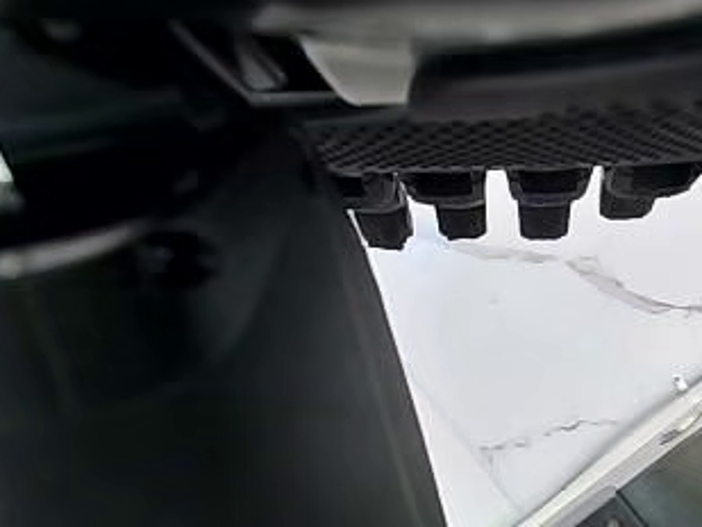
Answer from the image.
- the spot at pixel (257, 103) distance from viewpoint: 2.5 in
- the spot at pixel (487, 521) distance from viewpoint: 19.8 in
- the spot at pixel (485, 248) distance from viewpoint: 20.6 in
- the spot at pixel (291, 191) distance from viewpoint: 2.4 in
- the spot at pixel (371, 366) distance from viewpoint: 2.6 in
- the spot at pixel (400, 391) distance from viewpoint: 2.8 in
